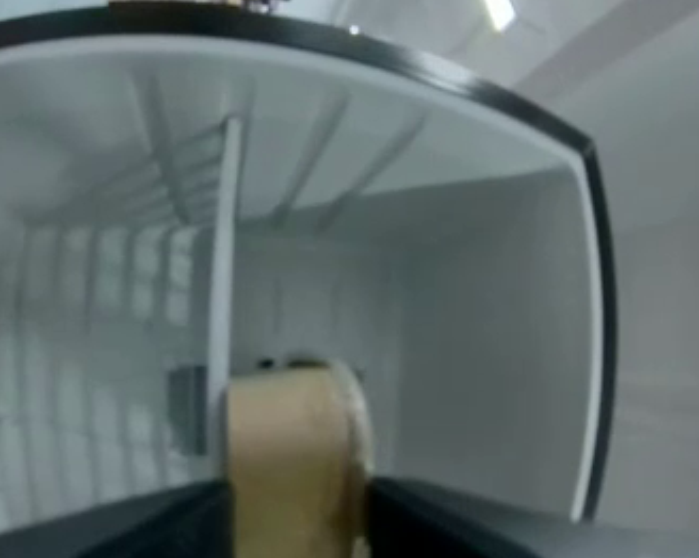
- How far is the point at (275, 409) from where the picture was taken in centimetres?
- 9.8 cm
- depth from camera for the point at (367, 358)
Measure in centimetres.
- 32.3 cm
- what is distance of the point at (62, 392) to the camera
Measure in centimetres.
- 20.5 cm
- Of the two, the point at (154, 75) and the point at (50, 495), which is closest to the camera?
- the point at (154, 75)
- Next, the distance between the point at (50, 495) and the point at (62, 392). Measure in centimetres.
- 10.6 cm
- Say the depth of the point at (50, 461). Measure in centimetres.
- 18.6 cm
